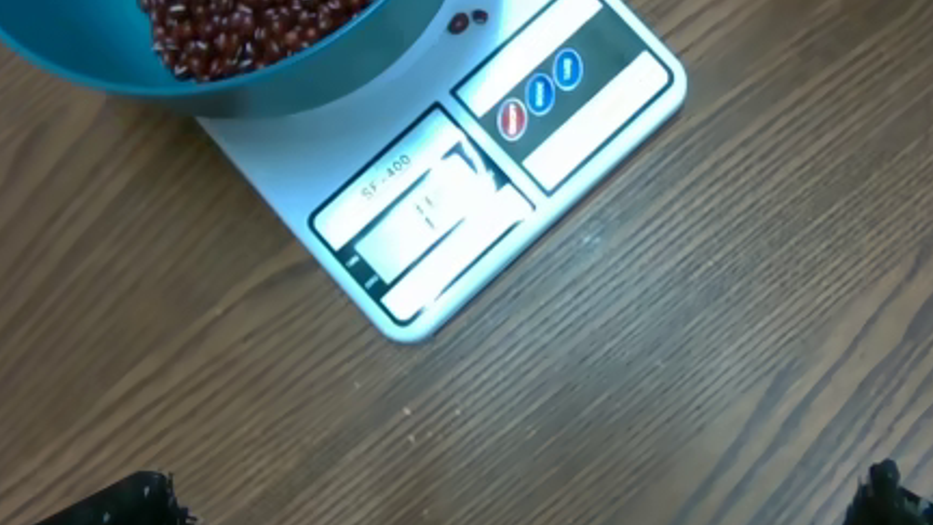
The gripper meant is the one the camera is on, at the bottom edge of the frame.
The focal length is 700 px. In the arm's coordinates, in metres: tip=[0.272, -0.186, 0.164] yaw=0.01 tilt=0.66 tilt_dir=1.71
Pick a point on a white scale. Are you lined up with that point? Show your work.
White scale: at (422, 176)
Going straight down, the gripper lands at: (562, 447)
Gap right in the picture: about -0.053 m
Gap up in the picture: about 0.100 m
Picture right, in the arm's axes = (cos(yaw), sin(yaw)) = (cos(0.01), sin(0.01)) = (1.000, 0.010)
Picture up, in the arm's axes = (-sin(yaw), cos(yaw)) = (-0.010, 1.000)
Move = gap right * picture right + gap up * picture up = -0.053 * (1.000, 0.010) + 0.100 * (-0.010, 1.000) = (-0.054, 0.099) m
Target = tip + move = (0.272, -0.186) + (-0.054, 0.099) = (0.218, -0.087) m
Distance to move = sqrt((-0.054)^2 + 0.099^2) = 0.113 m
Lined up (within 0.02 m)? 0.113 >= 0.02, so no
